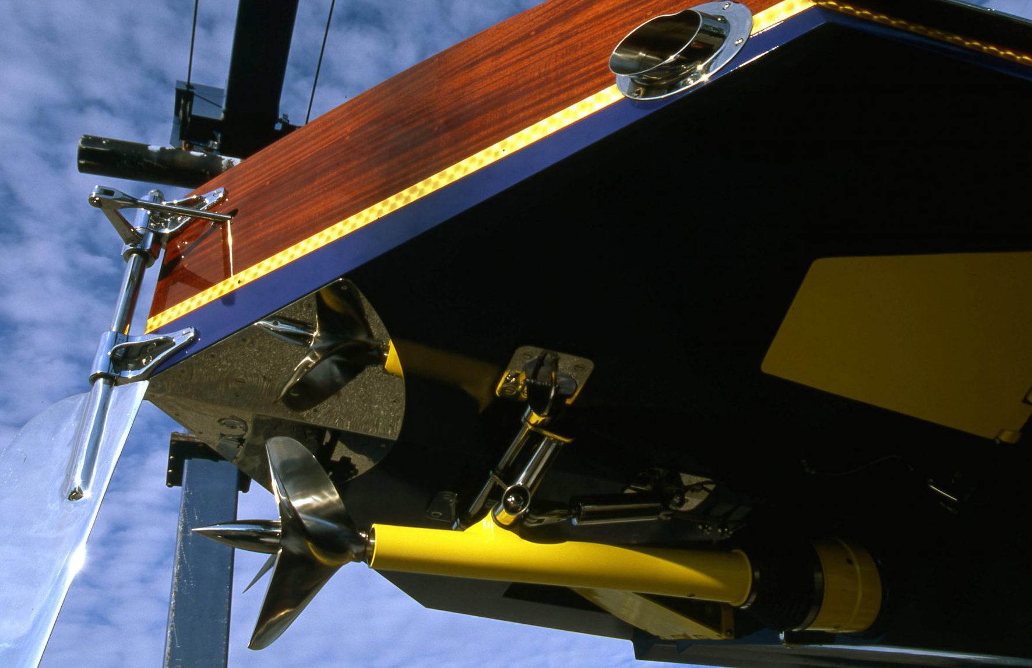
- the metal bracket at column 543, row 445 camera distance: 10 ft
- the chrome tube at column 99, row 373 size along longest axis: 2 ft
